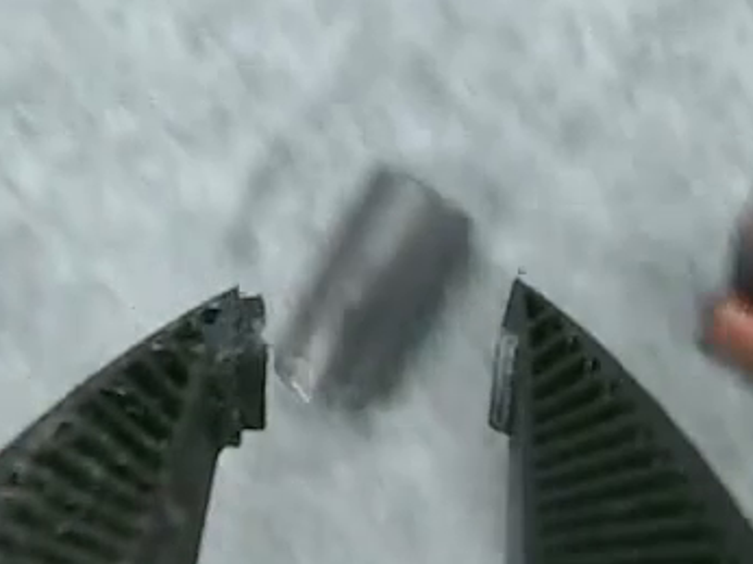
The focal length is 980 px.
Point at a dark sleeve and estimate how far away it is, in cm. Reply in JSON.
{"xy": [388, 251], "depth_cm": 14.5}
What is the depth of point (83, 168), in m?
0.15
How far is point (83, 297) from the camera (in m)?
0.15
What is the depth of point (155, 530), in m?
0.09
